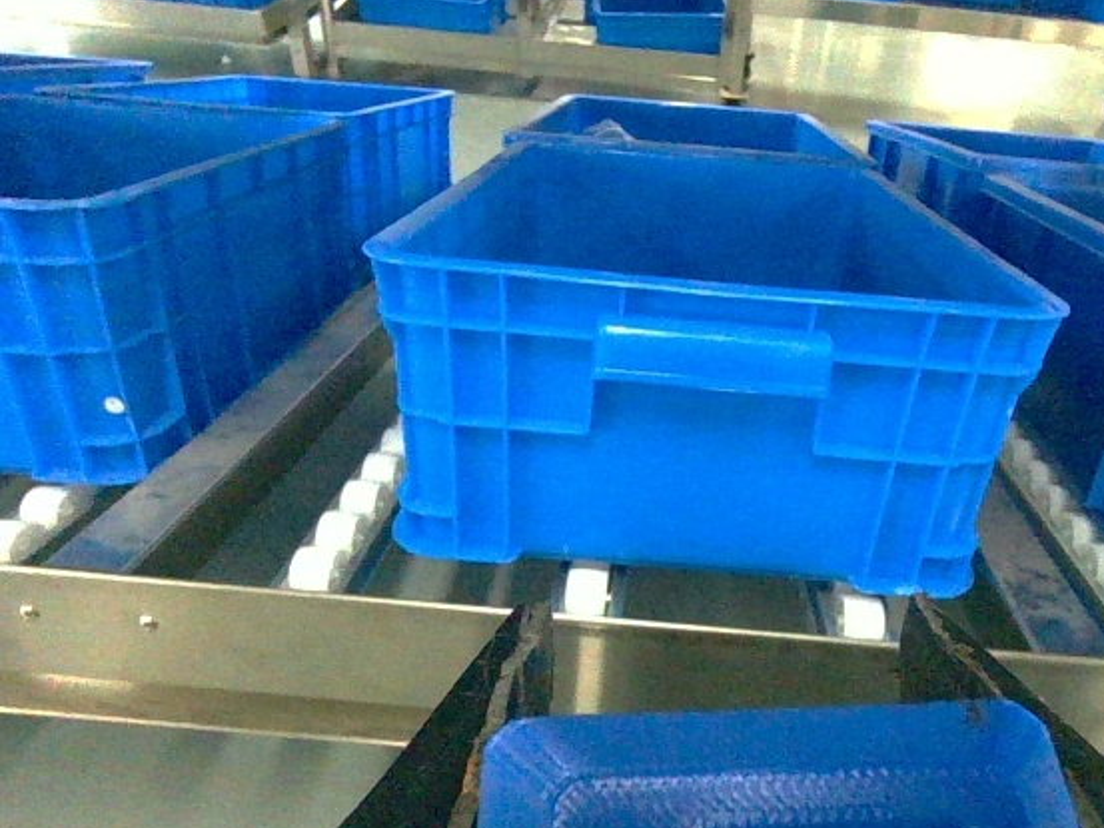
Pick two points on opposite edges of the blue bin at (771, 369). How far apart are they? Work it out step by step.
Actual span ≈ 28.6 cm
Edge pixels: (394, 339), (1021, 390)
Apparent span = √((1021 - 394)² + (390 - 339)²) = 629 px
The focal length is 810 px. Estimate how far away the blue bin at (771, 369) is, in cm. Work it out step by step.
Distance = focal length · actual span / apparent span = 810 · 28.6 / 629 = 36.8 cm
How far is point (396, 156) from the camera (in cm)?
91.5
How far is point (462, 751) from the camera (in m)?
0.07
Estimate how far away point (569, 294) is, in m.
0.35
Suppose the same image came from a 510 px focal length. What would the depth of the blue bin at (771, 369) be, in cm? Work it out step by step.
Distance = focal length · actual span / apparent span = 510 · 28.6 / 629 = 23.2 cm
